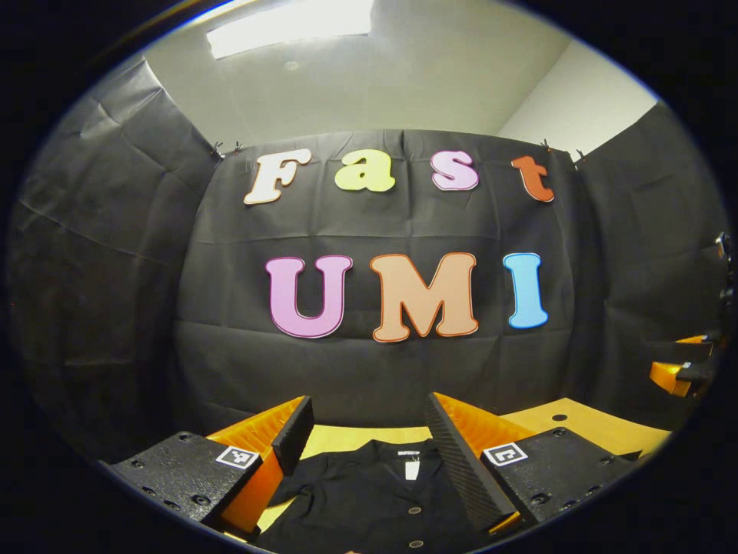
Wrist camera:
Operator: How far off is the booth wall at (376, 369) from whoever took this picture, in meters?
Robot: 0.687 meters.
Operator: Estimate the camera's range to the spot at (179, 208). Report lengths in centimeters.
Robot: 72.7 centimeters.
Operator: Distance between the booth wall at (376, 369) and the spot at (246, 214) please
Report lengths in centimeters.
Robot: 80.9 centimeters.
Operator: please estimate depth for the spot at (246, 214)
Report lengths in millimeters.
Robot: 856 millimeters.
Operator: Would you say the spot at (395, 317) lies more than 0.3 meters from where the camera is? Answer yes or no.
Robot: Yes.
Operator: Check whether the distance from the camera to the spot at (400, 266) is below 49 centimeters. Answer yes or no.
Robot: No.
